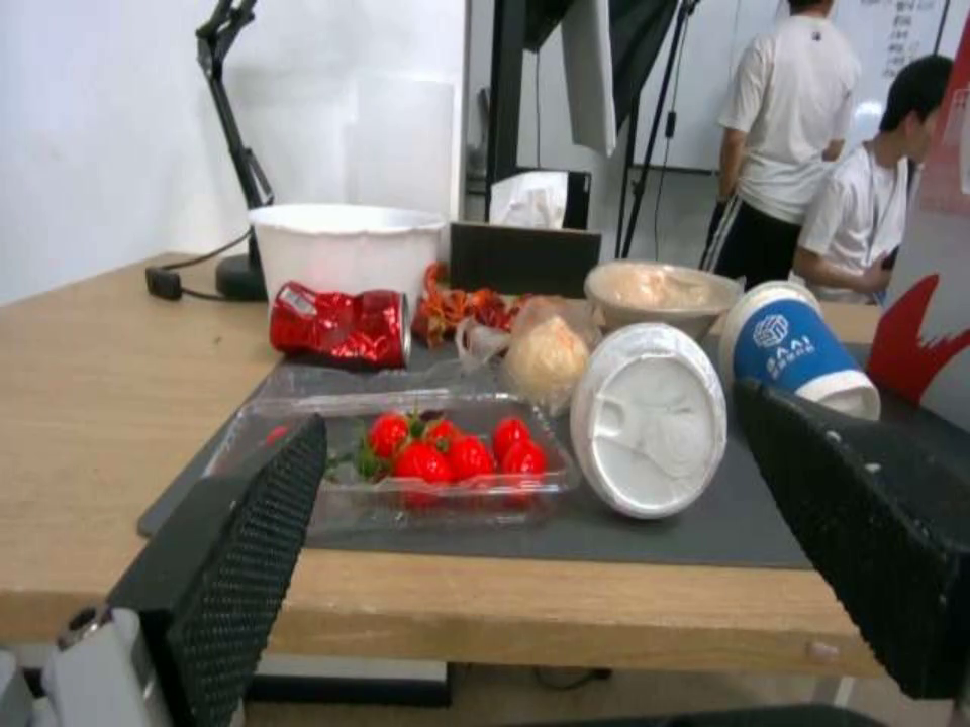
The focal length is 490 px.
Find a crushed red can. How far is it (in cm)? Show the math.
Location: (352, 331)
Edges: (270, 320), (410, 333)
Apparent size = √((410 - 270)² + (333 - 320)²) = 141 px
Actual size ≈ 12.7 cm
Distance = focal length · actual size / apparent size = 490 · 12.7 / 141 = 44.1 cm
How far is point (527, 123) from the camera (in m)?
2.538
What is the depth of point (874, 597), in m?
0.077
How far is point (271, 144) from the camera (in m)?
0.770
